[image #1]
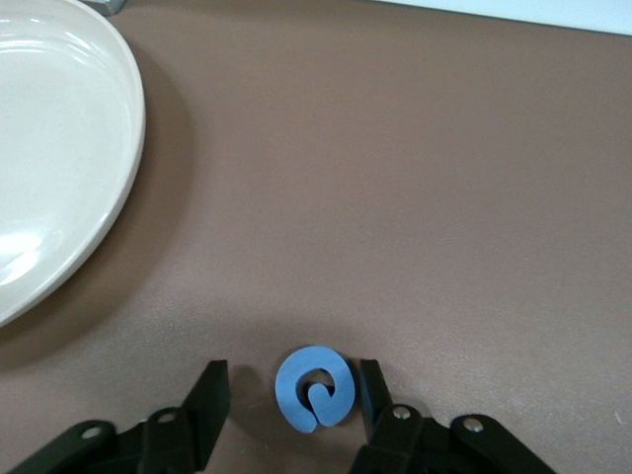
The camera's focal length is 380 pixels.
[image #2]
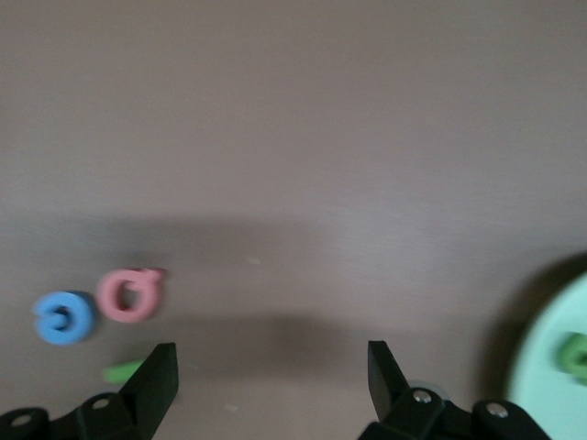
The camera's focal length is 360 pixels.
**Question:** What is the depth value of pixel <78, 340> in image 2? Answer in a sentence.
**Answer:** From the look of it, pixel <78, 340> in image 2 is 21.9 cm from the camera.

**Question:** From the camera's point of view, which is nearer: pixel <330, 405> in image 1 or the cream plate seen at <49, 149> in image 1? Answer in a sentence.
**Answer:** Of pixel <330, 405> in image 1 and the cream plate seen at <49, 149> in image 1, nearest the camera position is pixel <330, 405> in image 1.

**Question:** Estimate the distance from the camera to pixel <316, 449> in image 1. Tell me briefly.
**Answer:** The camera depth at pixel <316, 449> in image 1 is 15.1 cm.

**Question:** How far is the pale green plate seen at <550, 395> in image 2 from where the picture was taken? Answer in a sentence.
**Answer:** Along the camera's viewing axis, the pale green plate seen at <550, 395> in image 2 is 20.9 cm out.

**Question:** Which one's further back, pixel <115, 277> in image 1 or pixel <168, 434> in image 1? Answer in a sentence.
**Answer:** Depth comparison of pixel <115, 277> in image 1 and pixel <168, 434> in image 1: the farther is pixel <115, 277> in image 1.

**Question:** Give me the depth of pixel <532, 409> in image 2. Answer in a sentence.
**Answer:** From the look of it, pixel <532, 409> in image 2 is 20.6 cm from the camera.

